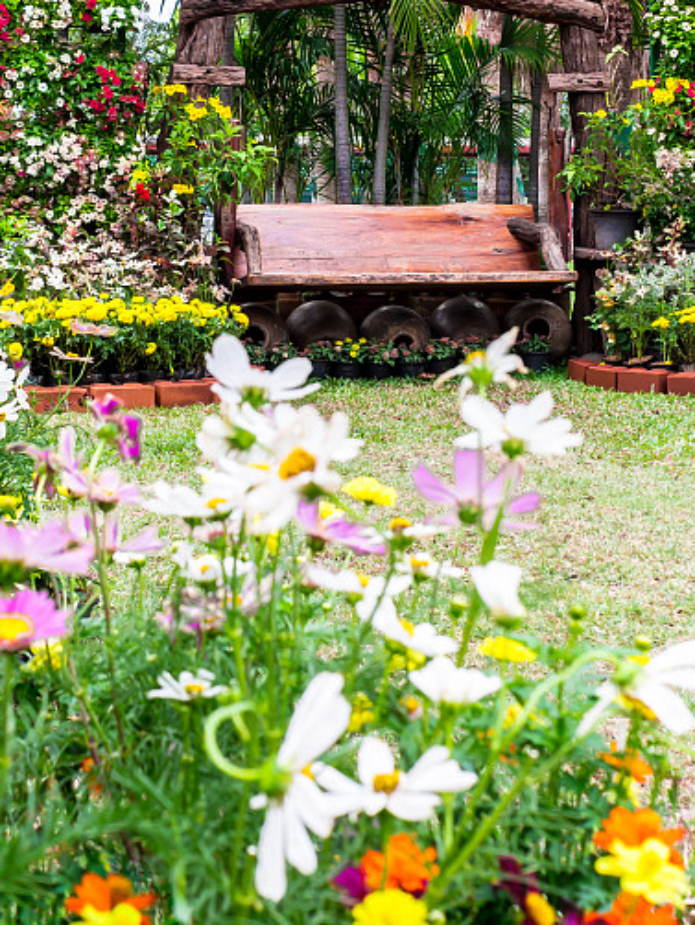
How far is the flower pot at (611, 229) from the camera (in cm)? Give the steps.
Opposite edges: (588, 224), (638, 224)
Physical size ≈ 33.4 cm
Size in the image = 638 − 588 = 50 px
Focal length ≈ 1120 px
Distance from the camera = focal length × physical size / size in the image = 1120 × 33.4 / 50 = 748.2 cm
